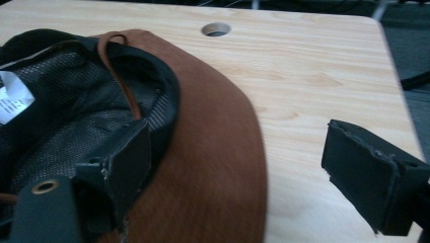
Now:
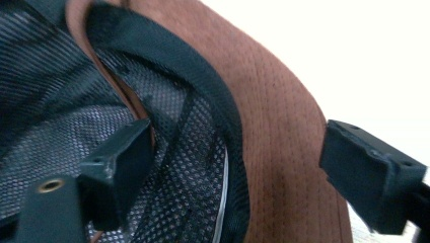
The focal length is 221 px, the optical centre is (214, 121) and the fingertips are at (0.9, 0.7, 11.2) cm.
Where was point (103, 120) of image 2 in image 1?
[110, 119]
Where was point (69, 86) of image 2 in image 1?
[90, 97]
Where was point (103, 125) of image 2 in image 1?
[110, 122]
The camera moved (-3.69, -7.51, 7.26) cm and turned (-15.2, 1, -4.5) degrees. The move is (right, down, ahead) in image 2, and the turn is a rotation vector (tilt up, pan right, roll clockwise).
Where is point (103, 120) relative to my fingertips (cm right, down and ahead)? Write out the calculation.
Match in image 1: (110, 119)
Lens distortion: small
Without the rotation = (110, 119) rotated by (15.2, -1, 4.5) degrees = (103, 50)
Shift in y = 50 − 120 = -70 px
Pixels from centre = 50 − 121 = -71 px
Depth = (focal length × move down − pixels from centre × move ahead) ÷ shift = (221 × (-7.51) − (-71) × 7.26) ÷ (-70) = (-1659.71 − (-515.46)) ÷ (-70) = -1144.25 ÷ (-70) = 16.3 cm
Right of the camera = (x − centre x) × depth ÷ focal length = (103 − 214) × 16.3 ÷ 221 = -8.2 cm
Down from the camera = (y − centre y) × depth ÷ focal length = (120 − 121) × 16.3 ÷ 221 = -0.1 cm
Offset = (right, down, depth) − fingertips = (-8.2, -0.1, 16.3) − (0.9, 0.7, 11.2) = (-9.1, -0.8, 5.1) cm
Between the fingers? no
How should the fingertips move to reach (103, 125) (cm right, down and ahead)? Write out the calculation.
Match in image 1: (110, 122)
Lens distortion: small
Without the rotation = (110, 122) rotated by (15.2, -1, 4.5) degrees = (104, 53)
Shift in y = 53 − 125 = -72 px
Pixels from centre = 53 − 121 = -68 px
Depth = (focal length × move down − pixels from centre × move ahead) ÷ shift = (221 × (-7.51) − (-68) × 7.26) ÷ (-72) = (-1659.71 − (-493.68)) ÷ (-72) = -1166.03 ÷ (-72) = 16.2 cm
Right of the camera = (x − centre x) × depth ÷ focal length = (103 − 214) × 16.2 ÷ 221 = -8.1 cm
Down from the camera = (y − centre y) × depth ÷ focal length = (125 − 121) × 16.2 ÷ 221 = 0.3 cm
Offset = (right, down, depth) − fingertips = (-8.1, 0.3, 16.2) − (0.9, 0.7, 11.2) = (-9.0, -0.4, 5.0) cm
Between the fingers? no
